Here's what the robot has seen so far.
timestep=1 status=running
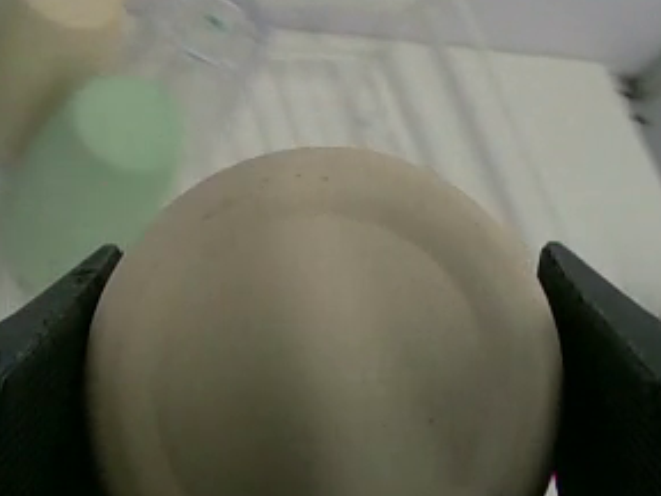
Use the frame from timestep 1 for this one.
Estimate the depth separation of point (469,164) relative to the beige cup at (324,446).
Approx. 615 millimeters.
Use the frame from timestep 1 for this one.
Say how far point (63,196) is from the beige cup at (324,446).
Approx. 318 millimeters.
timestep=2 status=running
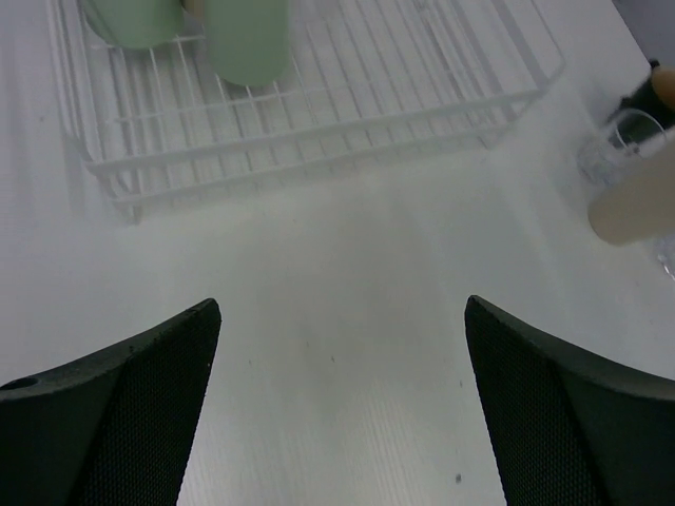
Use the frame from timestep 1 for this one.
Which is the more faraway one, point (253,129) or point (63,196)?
Point (253,129).
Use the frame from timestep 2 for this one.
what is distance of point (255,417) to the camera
Approx. 340 millimeters.
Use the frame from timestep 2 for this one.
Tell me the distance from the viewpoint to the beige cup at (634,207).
Approx. 414 millimeters.
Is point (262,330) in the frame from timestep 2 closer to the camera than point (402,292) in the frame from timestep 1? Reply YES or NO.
NO.
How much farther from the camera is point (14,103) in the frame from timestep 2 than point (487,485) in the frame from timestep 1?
288 millimeters.
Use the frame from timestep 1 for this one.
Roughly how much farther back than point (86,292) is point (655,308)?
Approx. 622 millimeters.
